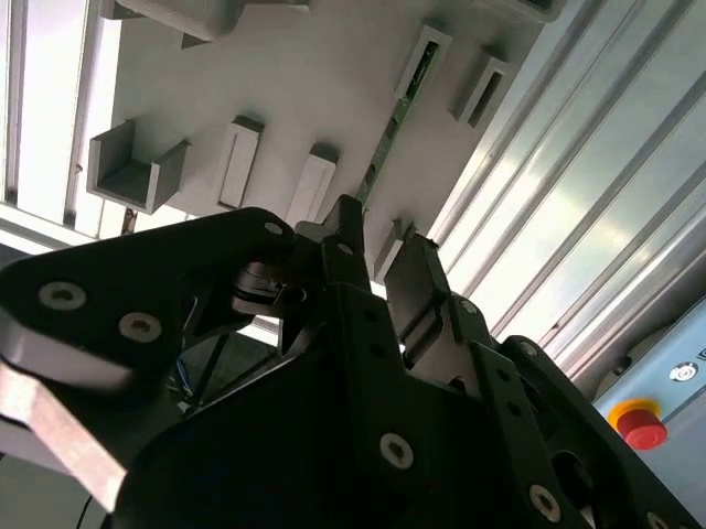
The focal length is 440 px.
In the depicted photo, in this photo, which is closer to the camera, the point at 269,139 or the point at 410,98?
the point at 410,98

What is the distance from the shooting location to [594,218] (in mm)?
283

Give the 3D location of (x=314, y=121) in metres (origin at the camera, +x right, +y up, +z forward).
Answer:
(-0.021, 0.081, 0.252)

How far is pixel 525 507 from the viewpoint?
0.065 m

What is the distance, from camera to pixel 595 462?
3.68 inches

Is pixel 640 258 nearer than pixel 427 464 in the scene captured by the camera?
No

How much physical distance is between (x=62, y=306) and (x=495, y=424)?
3.00 inches

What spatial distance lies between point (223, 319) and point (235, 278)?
11mm

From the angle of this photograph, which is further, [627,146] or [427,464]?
[627,146]

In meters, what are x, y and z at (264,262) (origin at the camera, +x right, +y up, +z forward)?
(-0.021, 0.000, 0.107)

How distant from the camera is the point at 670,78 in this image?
238mm

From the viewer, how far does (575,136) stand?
0.257 meters

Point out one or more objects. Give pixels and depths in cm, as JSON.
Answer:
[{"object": "ram", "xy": [388, 132], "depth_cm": 25.2}]

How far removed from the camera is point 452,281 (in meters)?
0.316

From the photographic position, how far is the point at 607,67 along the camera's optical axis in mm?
237

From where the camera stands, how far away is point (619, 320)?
323mm

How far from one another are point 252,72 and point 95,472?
0.734 ft

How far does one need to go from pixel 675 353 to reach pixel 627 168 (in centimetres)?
13.0
